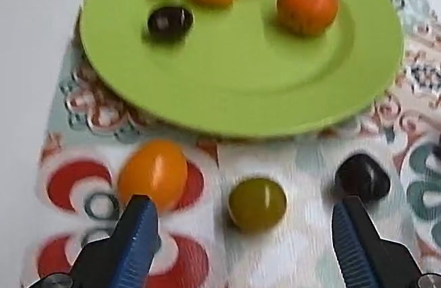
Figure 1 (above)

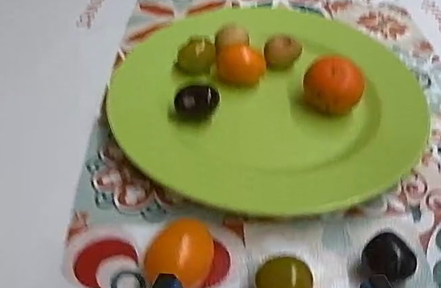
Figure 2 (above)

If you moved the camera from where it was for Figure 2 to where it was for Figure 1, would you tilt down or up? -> Down
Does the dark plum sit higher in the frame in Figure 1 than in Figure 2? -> Yes
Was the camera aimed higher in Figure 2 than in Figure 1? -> Yes
